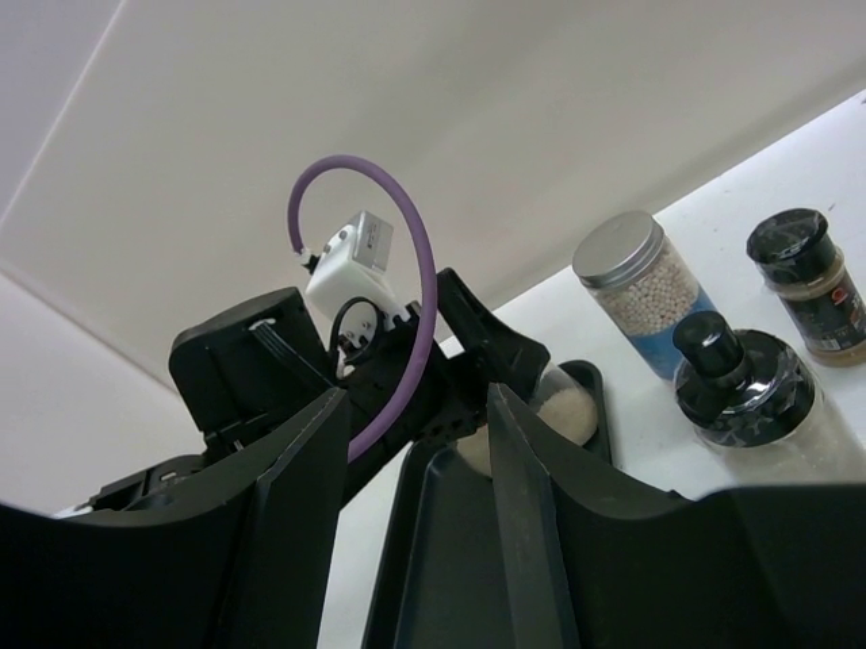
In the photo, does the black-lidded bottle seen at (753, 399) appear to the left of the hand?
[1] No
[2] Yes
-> [1]
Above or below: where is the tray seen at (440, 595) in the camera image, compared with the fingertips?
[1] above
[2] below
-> [2]
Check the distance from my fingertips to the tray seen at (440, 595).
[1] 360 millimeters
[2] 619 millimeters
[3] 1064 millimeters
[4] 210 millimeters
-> [1]
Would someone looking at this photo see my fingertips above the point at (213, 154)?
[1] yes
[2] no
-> [2]
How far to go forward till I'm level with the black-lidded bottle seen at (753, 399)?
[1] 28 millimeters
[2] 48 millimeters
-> [2]
